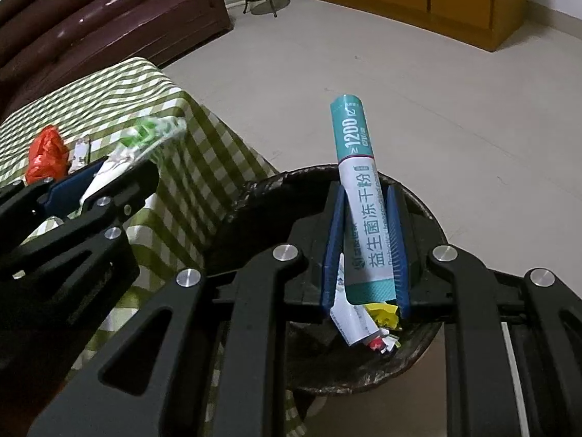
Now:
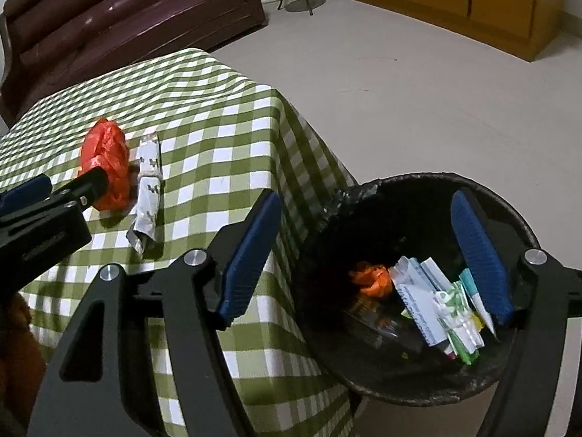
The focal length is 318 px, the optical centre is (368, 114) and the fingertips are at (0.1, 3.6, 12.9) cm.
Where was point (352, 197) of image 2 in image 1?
[259, 189]
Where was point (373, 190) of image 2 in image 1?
[279, 182]
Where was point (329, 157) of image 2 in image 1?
[245, 152]
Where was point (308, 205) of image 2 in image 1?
[231, 199]
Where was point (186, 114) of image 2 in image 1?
[113, 117]
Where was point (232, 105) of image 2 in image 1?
[147, 107]
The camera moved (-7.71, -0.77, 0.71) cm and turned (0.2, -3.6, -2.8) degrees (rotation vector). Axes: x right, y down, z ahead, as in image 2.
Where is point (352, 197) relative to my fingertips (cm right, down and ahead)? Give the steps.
Match in image 1: (259, 189)
Lens distortion: too large to triangulate
Depth by eye: about 29.5 cm
Right of the camera = (x - centre x) * depth / focal length = (352 - 368) * 29.5 / 318 = -1.5 cm
Down from the camera = (y - centre y) * depth / focal length = (197 - 114) * 29.5 / 318 = 7.7 cm
From the fingertips = (right, down, depth) - fingertips = (-1.5, 7.7, 29.5) - (0.1, 3.6, 12.9) = (-1.6, 4.1, 16.6) cm
Between the fingers? no
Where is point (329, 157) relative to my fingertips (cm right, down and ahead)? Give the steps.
Match in image 1: (245, 152)
Lens distortion: too large to triangulate
Depth by eye: about 34.3 cm
Right of the camera = (x - centre x) * depth / focal length = (329 - 368) * 34.3 / 318 = -4.2 cm
Down from the camera = (y - centre y) * depth / focal length = (157 - 114) * 34.3 / 318 = 4.6 cm
From the fingertips = (right, down, depth) - fingertips = (-4.2, 4.6, 34.3) - (0.1, 3.6, 12.9) = (-4.3, 1.0, 21.4) cm
Between the fingers? no
